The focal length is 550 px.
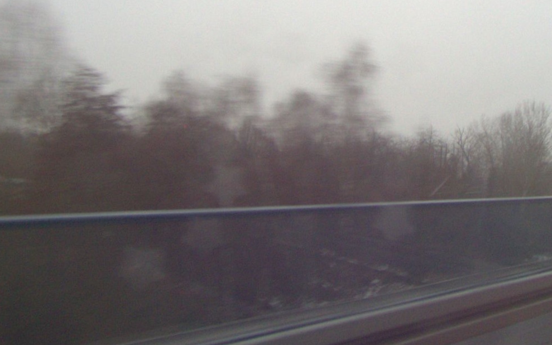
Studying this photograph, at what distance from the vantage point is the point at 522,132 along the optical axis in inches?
2679

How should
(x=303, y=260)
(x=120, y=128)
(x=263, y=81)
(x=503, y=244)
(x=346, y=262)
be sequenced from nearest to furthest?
(x=503, y=244) < (x=346, y=262) < (x=263, y=81) < (x=303, y=260) < (x=120, y=128)

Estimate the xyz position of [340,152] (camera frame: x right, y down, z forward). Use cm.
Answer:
(301, -90, 2518)

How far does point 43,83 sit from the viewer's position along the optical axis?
24547 millimetres

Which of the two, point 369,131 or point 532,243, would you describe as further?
point 369,131

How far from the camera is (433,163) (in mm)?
24363

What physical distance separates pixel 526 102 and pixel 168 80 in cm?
4958

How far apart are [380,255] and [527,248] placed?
58.3 ft

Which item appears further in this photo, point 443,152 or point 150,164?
point 150,164

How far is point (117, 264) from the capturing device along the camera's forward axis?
22.9 m

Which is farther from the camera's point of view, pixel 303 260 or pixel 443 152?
pixel 303 260

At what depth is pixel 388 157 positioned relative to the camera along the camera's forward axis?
23.9 metres

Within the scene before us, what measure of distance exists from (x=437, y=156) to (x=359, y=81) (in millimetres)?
4933

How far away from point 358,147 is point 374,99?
219 cm

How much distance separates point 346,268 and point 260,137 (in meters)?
7.25

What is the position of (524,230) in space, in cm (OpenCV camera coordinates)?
(276, 61, 592)

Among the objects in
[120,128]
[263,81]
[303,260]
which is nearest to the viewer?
[263,81]

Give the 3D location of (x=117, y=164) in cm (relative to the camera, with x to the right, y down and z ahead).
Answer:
(-994, -46, 3619)

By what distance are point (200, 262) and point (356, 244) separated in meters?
7.54

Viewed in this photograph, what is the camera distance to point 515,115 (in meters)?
69.0

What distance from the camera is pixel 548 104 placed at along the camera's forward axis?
64.8 m

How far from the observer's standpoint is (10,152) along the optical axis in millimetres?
22487

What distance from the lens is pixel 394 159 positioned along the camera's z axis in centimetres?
2335
